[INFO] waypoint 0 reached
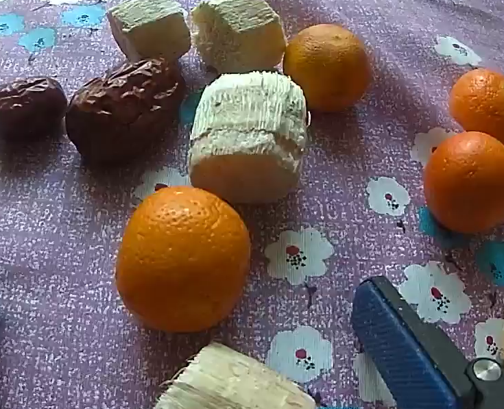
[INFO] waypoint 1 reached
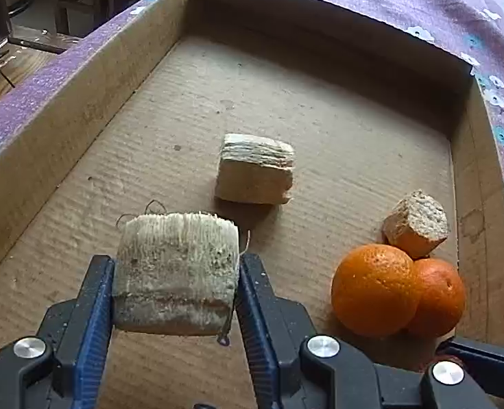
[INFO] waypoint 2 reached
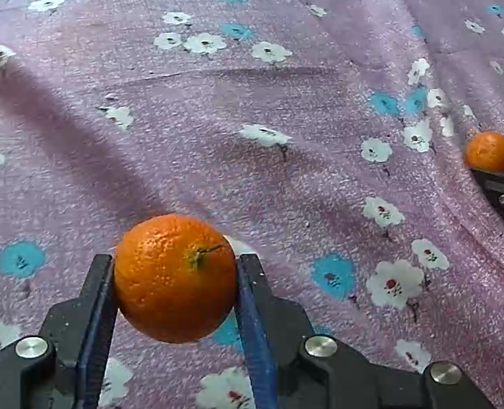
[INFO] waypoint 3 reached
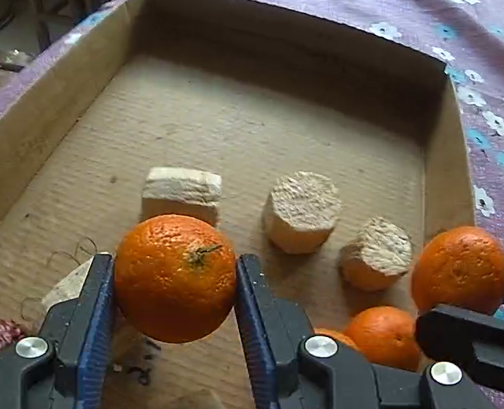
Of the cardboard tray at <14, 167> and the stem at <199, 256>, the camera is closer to the stem.
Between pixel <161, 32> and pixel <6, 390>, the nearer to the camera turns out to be pixel <6, 390>.
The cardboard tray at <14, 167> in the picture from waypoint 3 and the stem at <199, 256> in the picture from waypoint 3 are 4.5 in apart.
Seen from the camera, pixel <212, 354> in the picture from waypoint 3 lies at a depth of 5.9 in.
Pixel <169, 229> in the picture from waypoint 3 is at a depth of 4.4 in.
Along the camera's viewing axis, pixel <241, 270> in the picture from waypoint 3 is 4.4 in out.
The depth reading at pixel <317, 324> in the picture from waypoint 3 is 6.5 in.
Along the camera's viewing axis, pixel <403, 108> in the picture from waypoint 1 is 10.3 in out.
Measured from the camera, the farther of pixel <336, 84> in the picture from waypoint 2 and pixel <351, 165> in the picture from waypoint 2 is pixel <336, 84> in the picture from waypoint 2.
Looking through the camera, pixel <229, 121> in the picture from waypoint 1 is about 8.5 in away.
